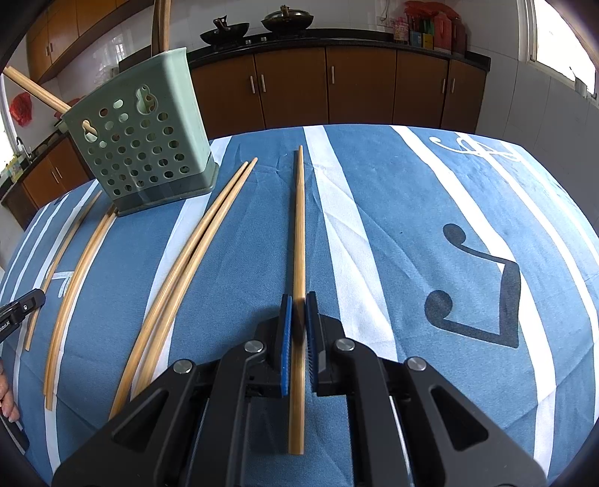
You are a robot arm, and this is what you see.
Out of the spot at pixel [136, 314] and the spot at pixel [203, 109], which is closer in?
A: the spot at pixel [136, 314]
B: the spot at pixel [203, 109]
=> A
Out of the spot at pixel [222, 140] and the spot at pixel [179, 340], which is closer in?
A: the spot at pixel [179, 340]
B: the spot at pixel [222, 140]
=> A
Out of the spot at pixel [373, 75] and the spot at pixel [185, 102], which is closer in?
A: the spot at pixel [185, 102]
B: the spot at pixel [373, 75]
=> A
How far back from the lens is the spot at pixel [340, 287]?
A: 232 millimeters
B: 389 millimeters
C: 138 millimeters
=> C
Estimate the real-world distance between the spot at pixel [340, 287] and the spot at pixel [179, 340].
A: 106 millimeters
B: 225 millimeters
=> A
